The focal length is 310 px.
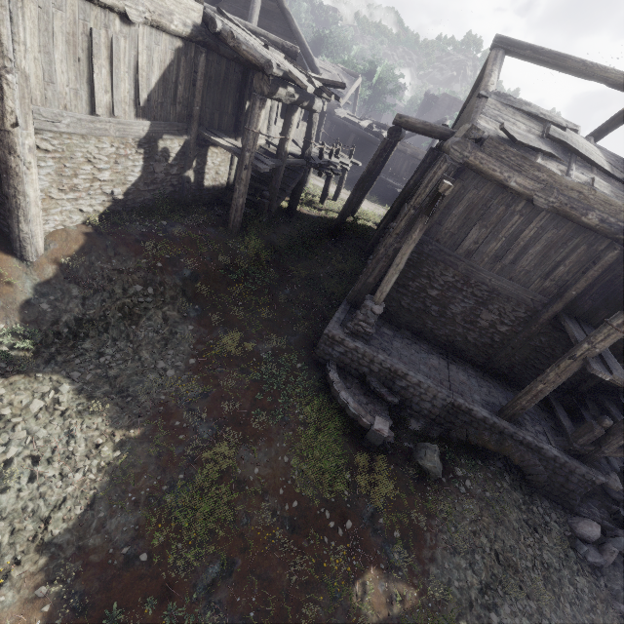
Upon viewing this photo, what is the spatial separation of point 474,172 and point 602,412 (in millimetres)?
8871

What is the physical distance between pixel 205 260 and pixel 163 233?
1.43 meters

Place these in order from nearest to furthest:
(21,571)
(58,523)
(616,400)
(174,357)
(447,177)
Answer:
(21,571) → (58,523) → (447,177) → (174,357) → (616,400)

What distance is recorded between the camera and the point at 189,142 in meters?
10.2

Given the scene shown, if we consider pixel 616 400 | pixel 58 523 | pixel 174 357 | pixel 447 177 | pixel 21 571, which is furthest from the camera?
pixel 616 400

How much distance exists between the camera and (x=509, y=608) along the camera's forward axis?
668cm

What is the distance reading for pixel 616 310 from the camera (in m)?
8.82

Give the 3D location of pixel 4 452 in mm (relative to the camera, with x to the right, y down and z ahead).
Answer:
(-5573, 2552, 5652)

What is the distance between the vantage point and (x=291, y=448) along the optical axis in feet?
24.7

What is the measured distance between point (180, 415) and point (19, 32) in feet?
25.3

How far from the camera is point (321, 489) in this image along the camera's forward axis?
7008 millimetres

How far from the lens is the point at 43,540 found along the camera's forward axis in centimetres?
507

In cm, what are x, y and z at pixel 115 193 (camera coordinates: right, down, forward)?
(-544, -328, 864)

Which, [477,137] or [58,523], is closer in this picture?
[58,523]

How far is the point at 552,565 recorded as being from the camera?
7633 mm

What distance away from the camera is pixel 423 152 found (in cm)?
2745

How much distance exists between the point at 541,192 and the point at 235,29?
947 centimetres

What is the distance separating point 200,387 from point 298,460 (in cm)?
295

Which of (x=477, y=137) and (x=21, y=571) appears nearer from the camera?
(x=21, y=571)

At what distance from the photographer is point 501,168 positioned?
8.15 meters

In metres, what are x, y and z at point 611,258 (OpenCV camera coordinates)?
(7.92, -1.40, 8.24)

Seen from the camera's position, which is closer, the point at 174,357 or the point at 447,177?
the point at 447,177

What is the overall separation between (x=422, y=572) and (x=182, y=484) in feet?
17.6
